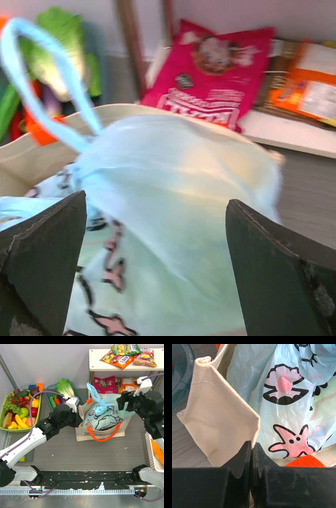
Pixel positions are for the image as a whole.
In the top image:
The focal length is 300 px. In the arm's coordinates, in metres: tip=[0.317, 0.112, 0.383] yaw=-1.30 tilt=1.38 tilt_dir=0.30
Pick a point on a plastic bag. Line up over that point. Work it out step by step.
Plastic bag: at (174, 175)
Where the gripper would land: (162, 235)
Error right in the picture ≈ 0.009 m
Error up in the picture ≈ 0.040 m
Picture right, in the arm's axes = (cos(yaw), sin(yaw)) = (cos(-1.30), sin(-1.30)) = (0.267, -0.964)
Picture up, in the arm's axes = (-sin(yaw), cos(yaw)) = (0.964, 0.267)
Move = error right × picture right + error up × picture up = 0.009 × (0.267, -0.964) + 0.040 × (0.964, 0.267) = (0.041, 0.002) m
Target = tip + move = (0.317, 0.112) + (0.041, 0.002) = (0.358, 0.114) m
Length of the move = √(0.041² + 0.002²) = 0.041 m
Lined up before the move (within 0.02 m)? 0.041 ≥ 0.02, so no
